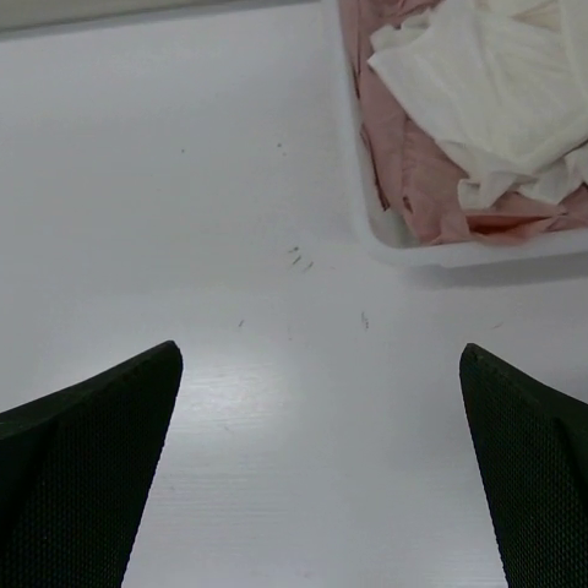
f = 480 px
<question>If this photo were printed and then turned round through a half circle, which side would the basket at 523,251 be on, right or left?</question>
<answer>left</answer>
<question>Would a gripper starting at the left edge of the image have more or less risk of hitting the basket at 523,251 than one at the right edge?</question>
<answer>less</answer>
